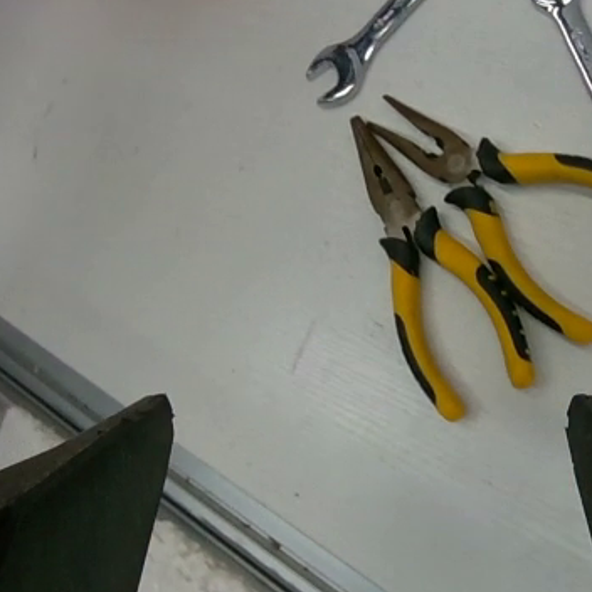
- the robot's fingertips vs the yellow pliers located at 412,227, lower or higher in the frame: lower
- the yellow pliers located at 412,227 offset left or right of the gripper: 2.2 centimeters right
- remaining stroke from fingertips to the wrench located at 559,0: 23.6 centimeters
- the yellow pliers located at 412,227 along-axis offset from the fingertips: 16.4 centimeters
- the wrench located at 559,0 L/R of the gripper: right
